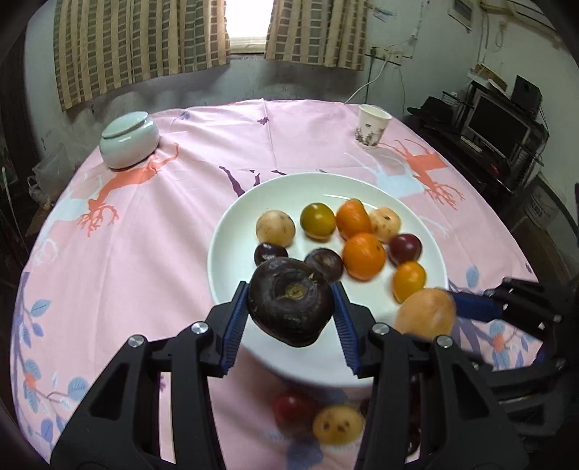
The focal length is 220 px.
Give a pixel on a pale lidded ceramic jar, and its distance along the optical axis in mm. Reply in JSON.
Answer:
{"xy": [129, 139], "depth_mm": 311}

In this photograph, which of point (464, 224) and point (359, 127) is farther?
point (359, 127)

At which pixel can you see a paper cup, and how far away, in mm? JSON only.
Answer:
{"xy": [372, 126], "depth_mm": 391}

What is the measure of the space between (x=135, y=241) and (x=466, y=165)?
1242mm

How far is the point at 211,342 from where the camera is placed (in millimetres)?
72

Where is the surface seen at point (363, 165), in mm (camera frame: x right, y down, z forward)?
(137, -120, 386)

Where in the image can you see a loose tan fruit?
(338,425)

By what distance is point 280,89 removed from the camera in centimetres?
94.3

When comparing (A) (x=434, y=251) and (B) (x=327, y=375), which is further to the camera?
(A) (x=434, y=251)

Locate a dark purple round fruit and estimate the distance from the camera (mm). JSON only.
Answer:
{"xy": [291, 303], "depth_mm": 102}

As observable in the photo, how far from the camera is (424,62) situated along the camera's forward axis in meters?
0.867

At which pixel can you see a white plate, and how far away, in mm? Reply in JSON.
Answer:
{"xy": [253, 202], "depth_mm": 259}

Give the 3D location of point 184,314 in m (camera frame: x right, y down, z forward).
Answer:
(-0.103, 0.082, 0.188)

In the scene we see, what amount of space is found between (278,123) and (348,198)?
283 mm

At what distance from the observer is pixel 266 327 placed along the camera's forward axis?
10.0 cm

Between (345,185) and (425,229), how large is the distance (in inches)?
4.89

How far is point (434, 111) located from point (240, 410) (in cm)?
142.0

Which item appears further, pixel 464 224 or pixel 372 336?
pixel 464 224

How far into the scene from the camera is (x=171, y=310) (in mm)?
188

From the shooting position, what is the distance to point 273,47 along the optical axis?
694mm

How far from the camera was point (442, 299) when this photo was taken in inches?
4.18

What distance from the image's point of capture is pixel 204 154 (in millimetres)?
365
